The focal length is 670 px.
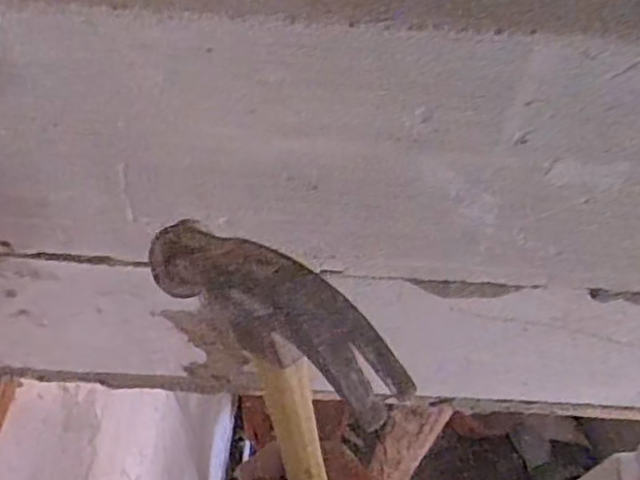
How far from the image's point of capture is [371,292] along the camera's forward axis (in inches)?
18.68

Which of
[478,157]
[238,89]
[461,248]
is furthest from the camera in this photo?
[461,248]

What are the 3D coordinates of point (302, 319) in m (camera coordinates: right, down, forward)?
(-0.006, 0.027, 0.226)

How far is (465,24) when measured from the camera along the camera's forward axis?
0.296 metres

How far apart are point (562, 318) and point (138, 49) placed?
35.5 centimetres

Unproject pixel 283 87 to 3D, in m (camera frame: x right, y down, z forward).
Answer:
(-0.018, -0.071, 0.324)

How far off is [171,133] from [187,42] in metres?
0.059

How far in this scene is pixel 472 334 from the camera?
0.527m

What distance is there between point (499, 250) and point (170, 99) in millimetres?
222

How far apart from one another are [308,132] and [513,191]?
121mm

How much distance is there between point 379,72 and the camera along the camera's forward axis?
0.314m

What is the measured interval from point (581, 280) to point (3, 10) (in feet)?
1.220

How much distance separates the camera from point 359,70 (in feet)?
1.032

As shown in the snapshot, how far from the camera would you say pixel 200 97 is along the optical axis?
1.089 ft

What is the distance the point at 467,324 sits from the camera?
512 millimetres

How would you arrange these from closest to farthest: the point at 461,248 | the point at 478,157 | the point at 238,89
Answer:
the point at 238,89 < the point at 478,157 < the point at 461,248

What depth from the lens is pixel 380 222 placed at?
1.348 ft

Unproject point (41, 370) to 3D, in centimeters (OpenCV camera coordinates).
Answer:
(-25.4, 12.0, 59.9)

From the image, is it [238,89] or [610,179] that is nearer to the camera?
[238,89]

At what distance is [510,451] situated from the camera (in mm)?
2523

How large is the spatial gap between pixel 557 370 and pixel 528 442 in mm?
2088

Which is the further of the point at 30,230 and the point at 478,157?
the point at 30,230
